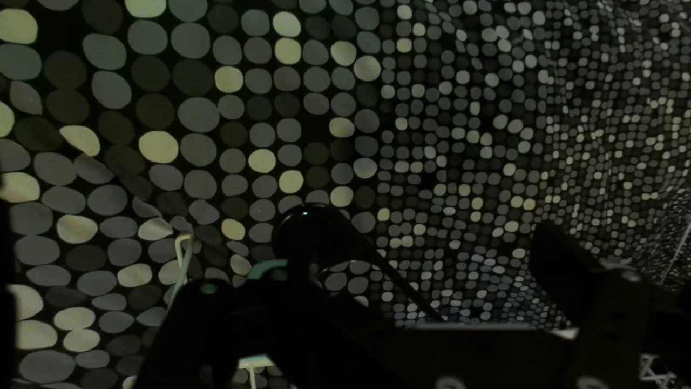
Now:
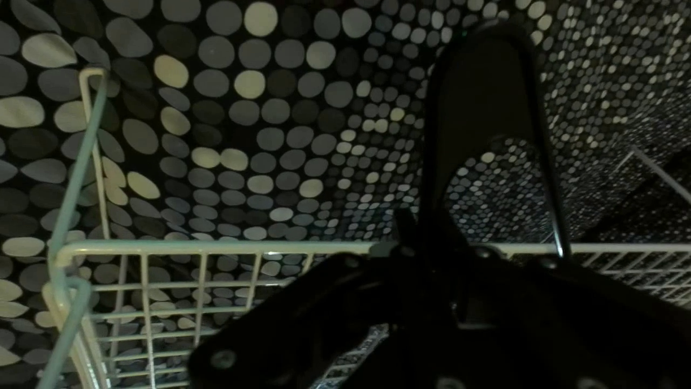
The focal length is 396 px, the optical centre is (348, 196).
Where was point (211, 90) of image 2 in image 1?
[262, 238]
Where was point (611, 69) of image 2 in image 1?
[617, 154]
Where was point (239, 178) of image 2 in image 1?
hidden
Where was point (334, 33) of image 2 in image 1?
[349, 179]
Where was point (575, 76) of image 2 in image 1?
[579, 169]
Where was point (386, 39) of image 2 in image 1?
[391, 174]
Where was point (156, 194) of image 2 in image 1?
hidden
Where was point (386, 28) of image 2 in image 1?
[389, 167]
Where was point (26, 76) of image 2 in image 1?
[141, 249]
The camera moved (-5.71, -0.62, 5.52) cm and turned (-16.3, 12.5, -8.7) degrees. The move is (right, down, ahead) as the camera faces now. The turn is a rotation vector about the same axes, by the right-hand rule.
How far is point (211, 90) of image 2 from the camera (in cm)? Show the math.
Match in image 1: (262, 238)
Lens distortion: small
Without the rotation = (262, 238) rotated by (16.3, -12.5, 8.7) degrees = (166, 101)
Parallax in x = 166 − 211 = -45 px
Pixels from centre = 166 − 348 = -182 px
Depth = (focal length × move right − pixels from centre × move ahead) / parallax = (396 × (-5.71) − (-182) × 5.52) / (-45) = (-2261.16 − (-1004.64)) / (-45) = -1256.52 / (-45) = 27.9 cm
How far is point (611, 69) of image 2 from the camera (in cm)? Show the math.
Match in image 1: (617, 154)
Lens distortion: small
Without the rotation = (617, 154) rotated by (16.3, -12.5, 8.7) degrees = (527, 79)
Parallax in x = 527 − 611 = -84 px
Pixels from centre = 527 − 348 = 179 px
Depth = (focal length × move right − pixels from centre × move ahead) / parallax = (396 × (-5.71) − 179 × 5.52) / (-84) = (-2261.16 − 988.08) / (-84) = -3249.24 / (-84) = 38.7 cm
